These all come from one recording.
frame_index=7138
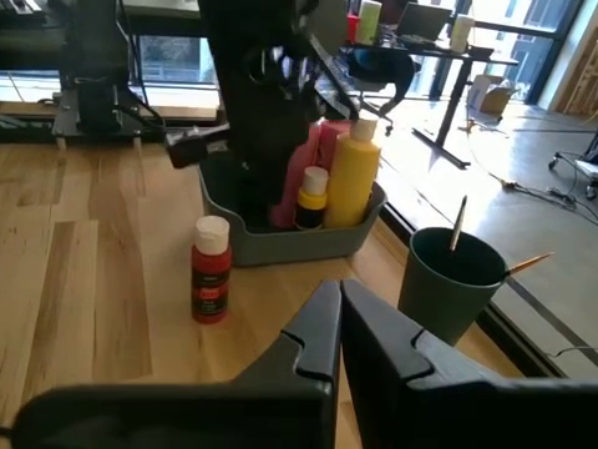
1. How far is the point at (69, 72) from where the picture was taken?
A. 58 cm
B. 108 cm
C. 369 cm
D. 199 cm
A
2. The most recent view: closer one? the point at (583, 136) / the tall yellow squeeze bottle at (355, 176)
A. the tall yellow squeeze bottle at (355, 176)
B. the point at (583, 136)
A
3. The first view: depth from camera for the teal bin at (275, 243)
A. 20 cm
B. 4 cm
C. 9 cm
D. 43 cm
D
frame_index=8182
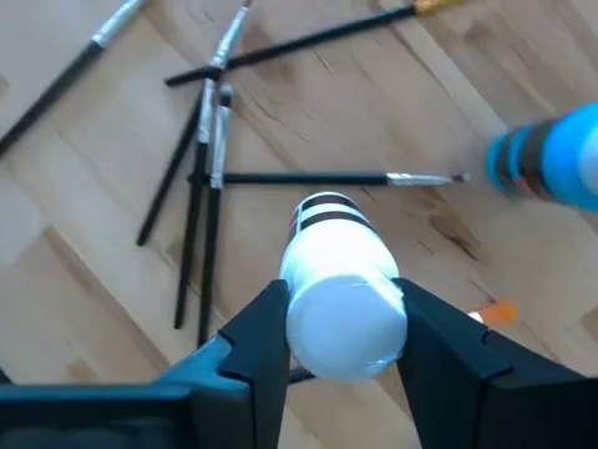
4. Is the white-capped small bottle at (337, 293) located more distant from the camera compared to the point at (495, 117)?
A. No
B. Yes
A
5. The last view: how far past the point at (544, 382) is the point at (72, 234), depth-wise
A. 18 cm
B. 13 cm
A
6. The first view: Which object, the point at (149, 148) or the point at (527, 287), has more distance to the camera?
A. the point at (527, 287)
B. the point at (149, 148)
A
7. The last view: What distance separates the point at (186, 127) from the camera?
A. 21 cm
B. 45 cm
A
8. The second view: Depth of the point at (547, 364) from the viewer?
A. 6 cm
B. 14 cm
A
